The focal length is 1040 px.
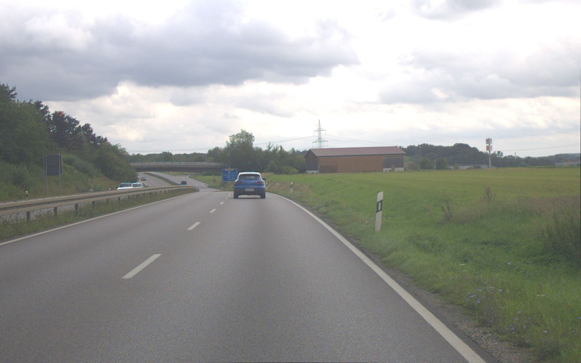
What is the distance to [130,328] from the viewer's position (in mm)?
9931

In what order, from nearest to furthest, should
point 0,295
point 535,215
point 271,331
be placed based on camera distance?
point 271,331 → point 0,295 → point 535,215

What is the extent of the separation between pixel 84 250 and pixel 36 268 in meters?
3.89

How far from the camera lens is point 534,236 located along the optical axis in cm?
2136

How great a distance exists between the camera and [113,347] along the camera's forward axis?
28.9 ft

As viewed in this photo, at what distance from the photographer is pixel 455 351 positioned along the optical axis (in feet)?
28.6

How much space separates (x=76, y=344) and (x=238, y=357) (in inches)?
59.7

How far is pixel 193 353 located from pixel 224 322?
1746 mm

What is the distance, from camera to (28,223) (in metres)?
27.3

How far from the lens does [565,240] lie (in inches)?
714

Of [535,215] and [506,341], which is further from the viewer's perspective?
[535,215]

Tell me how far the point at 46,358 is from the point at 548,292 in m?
5.95

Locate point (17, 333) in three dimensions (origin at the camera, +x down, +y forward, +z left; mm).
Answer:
(1431, 9622, 2520)

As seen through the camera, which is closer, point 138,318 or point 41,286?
point 138,318

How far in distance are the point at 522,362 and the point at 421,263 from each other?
7.16 metres

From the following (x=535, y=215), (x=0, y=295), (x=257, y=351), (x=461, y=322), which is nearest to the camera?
(x=257, y=351)

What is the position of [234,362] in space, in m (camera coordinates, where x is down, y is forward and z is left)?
(1.46, 8.26, 0.43)

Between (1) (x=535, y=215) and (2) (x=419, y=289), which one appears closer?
(2) (x=419, y=289)

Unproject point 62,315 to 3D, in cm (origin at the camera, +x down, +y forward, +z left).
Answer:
(143, 1086, 237)

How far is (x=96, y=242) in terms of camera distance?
2183 cm

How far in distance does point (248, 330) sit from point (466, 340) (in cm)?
205

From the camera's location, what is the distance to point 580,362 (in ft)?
26.4

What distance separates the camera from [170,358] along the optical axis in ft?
27.5
